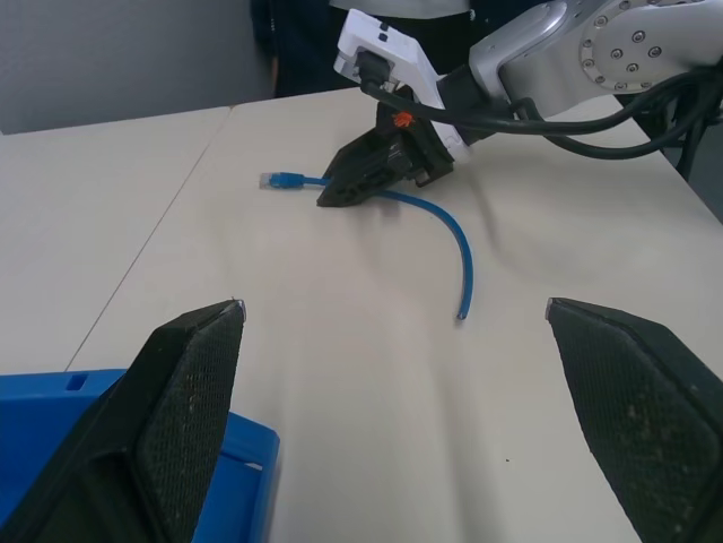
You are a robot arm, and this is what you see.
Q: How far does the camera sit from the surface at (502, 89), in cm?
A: 27.2 cm
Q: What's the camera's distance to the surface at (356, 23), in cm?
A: 24.9 cm
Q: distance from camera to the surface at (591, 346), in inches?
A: 3.3 in
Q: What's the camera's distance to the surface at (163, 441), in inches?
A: 2.5 in
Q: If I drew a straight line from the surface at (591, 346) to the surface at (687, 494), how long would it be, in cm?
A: 2.9 cm
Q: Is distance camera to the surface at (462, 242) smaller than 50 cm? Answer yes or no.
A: Yes
